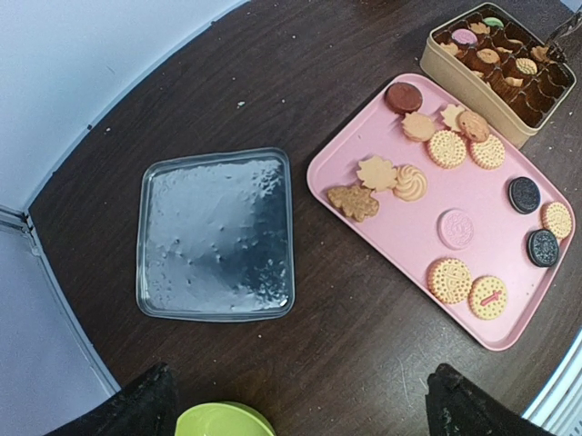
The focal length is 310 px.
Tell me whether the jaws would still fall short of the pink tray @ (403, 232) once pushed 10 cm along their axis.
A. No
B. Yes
B.
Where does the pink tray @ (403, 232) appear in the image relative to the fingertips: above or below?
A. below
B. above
B.
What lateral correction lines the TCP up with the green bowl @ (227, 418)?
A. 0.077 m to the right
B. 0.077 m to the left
B.
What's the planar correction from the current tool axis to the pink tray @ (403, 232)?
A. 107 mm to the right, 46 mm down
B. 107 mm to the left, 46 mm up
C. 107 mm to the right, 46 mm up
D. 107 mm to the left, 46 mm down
A.
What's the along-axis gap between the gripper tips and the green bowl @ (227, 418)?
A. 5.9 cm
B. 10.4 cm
B.
